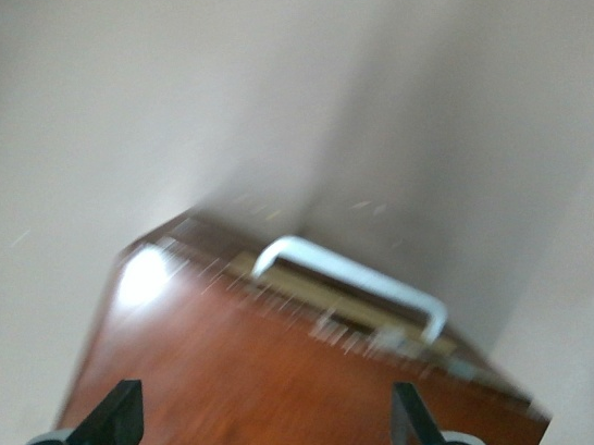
Given the point at (112, 71) and the point at (512, 406), return the one closer to the camera.
A: the point at (112, 71)
B: the point at (512, 406)
Answer: B
Give me the direct distance from the point at (63, 271) to the point at (512, 406).
A: 39.1 in
B: 18.8 in
Answer: B
distance from camera to the point at (63, 271)?
A: 72.0 in
B: 19.2 in
C: 46.3 in
D: 29.8 in
Answer: B
How far away from the viewer does the point at (568, 223) sit?
A: 9.4 in
B: 4.4 in
C: 20.4 in
Answer: C
Please report the distance between the lens and the point at (408, 248).
A: 20.0 in
B: 6.7 in
C: 11.6 in
Answer: A
Could you check if the point at (195, 192) is closer to the camera than 7.8 in?
A: Yes
B: No
Answer: B
what's the real distance the point at (408, 248) to the point at (568, 223)
A: 8.0 in
B: 5.1 in
C: 2.1 in
D: 3.2 in
Answer: A
how far away is the point at (361, 250) from the camera in this shot
A: 9.3 in
B: 19.9 in
C: 13.6 in
Answer: B
